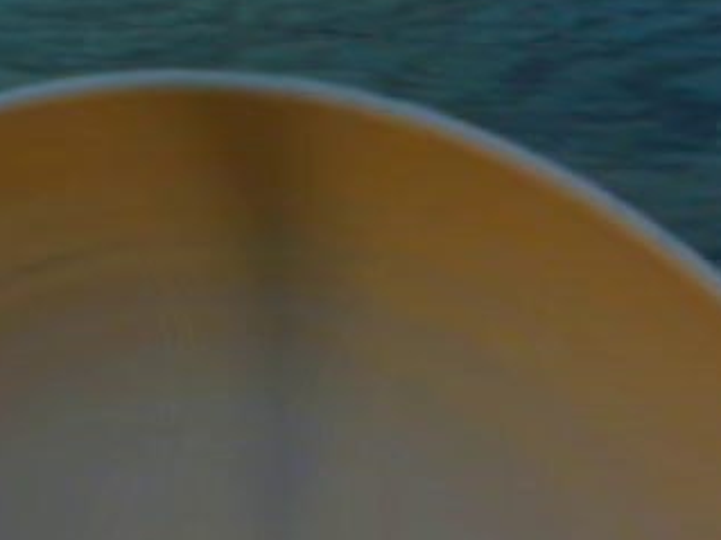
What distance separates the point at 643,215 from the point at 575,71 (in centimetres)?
2.0

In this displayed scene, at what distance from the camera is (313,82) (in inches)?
7.09

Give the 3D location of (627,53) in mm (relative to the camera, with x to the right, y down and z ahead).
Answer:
(33, -27, 171)

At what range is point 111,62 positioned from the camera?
0.615 ft

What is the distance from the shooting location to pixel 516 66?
0.174 metres

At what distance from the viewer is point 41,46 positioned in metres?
0.190

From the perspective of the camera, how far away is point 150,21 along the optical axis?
0.187 m

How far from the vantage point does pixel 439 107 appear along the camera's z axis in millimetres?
176

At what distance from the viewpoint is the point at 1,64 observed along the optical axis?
0.192 metres

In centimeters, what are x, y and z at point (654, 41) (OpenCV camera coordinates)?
(3.6, -2.8, 17.0)

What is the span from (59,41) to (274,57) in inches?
1.25

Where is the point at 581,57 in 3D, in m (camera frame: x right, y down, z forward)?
(0.028, -0.027, 0.172)

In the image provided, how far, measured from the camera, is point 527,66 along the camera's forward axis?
0.173m

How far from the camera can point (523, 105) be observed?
0.569 ft
